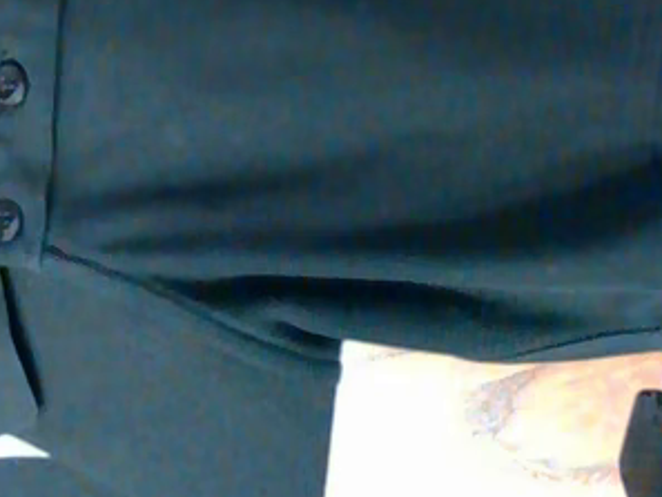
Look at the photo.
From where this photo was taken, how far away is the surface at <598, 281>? about 0.227 m
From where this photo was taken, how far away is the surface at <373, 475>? about 0.235 m
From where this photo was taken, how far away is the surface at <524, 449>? about 0.237 m
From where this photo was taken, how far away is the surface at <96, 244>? about 0.211 m
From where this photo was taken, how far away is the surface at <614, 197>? about 0.221 m
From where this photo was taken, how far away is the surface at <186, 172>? about 0.209 m
